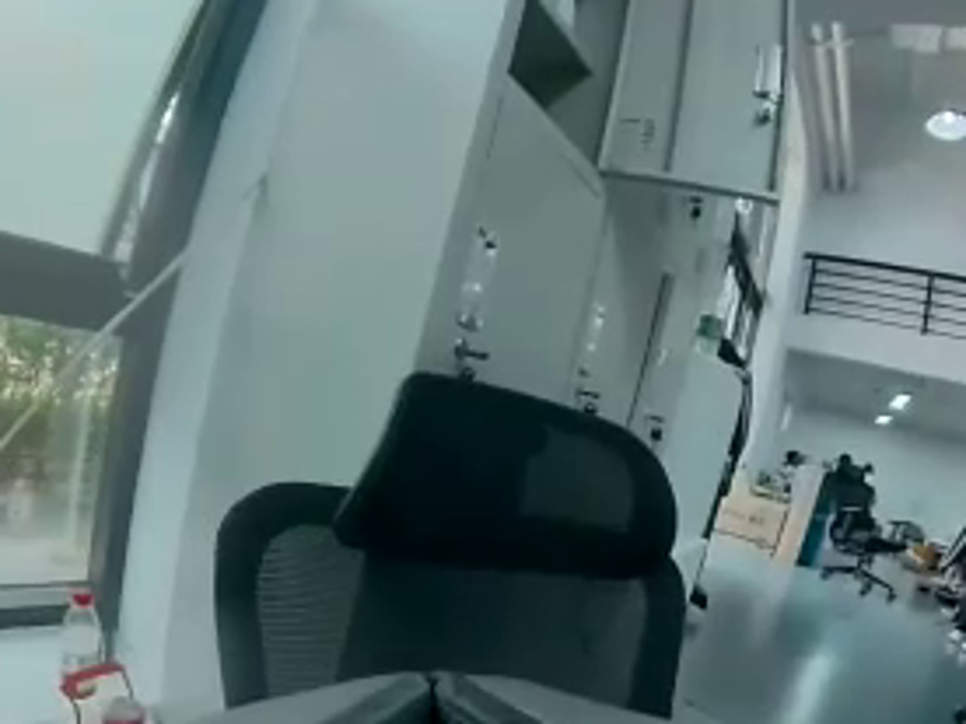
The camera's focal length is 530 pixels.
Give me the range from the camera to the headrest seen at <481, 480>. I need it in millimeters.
About 487 mm from the camera.
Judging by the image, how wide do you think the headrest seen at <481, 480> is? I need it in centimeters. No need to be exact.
17 cm or so.
